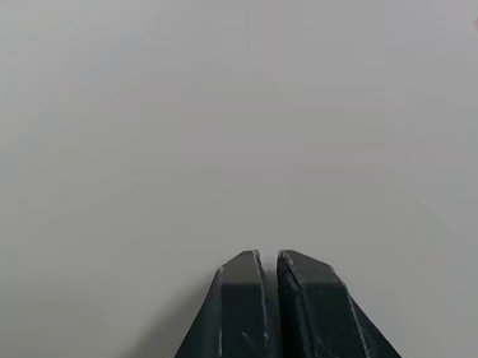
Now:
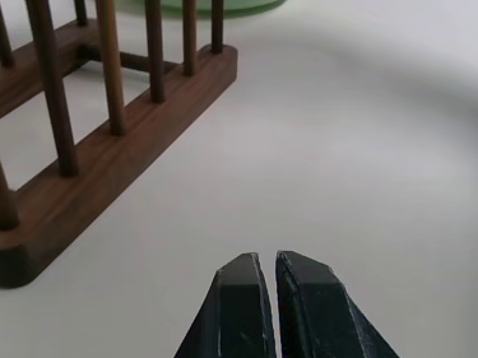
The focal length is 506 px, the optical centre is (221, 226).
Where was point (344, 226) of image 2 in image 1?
out of view
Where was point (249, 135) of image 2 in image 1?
out of view
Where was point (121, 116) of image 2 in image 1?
out of view
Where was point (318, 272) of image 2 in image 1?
on the gripper
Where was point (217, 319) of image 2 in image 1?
on the gripper
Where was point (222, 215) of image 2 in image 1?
out of view
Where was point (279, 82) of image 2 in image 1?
out of view
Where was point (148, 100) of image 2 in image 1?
out of view
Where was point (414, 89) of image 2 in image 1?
out of view
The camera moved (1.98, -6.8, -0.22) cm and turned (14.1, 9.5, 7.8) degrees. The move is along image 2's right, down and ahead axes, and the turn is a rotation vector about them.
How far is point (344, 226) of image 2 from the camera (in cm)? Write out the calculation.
In image 1: out of view, so can't triangulate
Depth by eye ≈ 21.8 cm
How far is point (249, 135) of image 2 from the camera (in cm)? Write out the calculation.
In image 1: out of view, so can't triangulate
Depth by eye ≈ 27.3 cm
